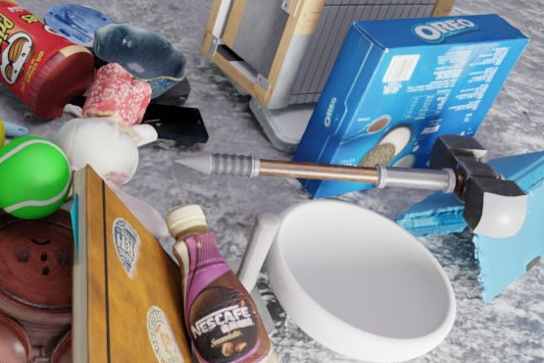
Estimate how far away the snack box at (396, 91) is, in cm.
99.2
